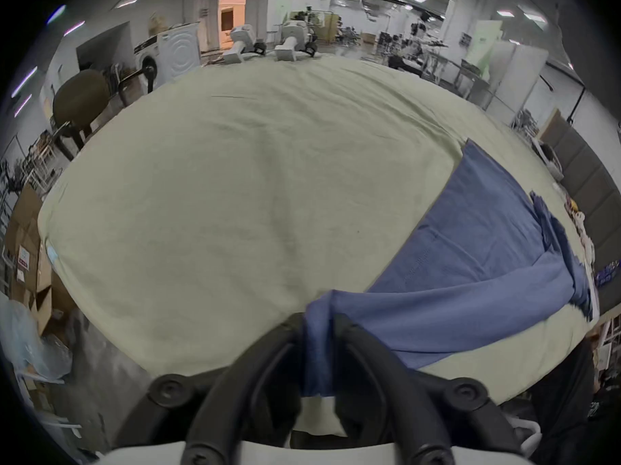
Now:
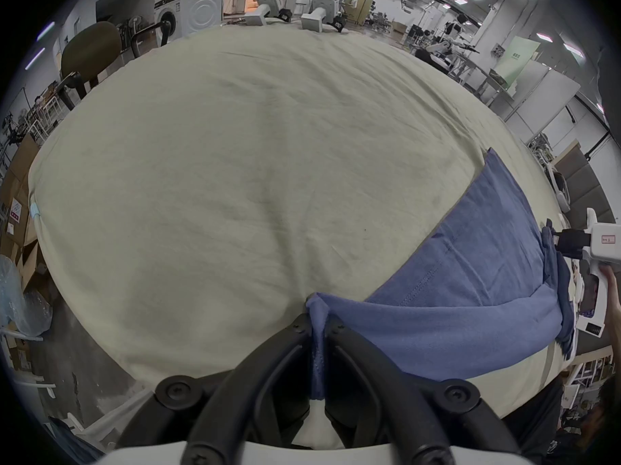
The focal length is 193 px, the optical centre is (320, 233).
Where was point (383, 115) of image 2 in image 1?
[362, 133]
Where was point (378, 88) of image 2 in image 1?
[355, 108]
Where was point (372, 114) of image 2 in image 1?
[352, 134]
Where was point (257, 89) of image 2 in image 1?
[249, 129]
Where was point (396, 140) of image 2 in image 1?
[377, 153]
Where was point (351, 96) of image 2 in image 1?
[332, 121]
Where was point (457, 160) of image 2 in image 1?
[436, 158]
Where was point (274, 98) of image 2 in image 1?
[266, 135]
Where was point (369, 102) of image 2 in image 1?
[348, 124]
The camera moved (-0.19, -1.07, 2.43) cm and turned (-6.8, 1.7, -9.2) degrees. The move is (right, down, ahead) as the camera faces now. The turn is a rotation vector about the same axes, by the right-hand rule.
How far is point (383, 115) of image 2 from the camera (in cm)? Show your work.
Same point in image 1: (362, 133)
Lens distortion: too large to triangulate
Estimated depth: about 18.8 cm
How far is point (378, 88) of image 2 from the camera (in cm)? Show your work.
Same point in image 1: (355, 108)
Lens distortion: too large to triangulate
Estimated depth: about 22.5 cm
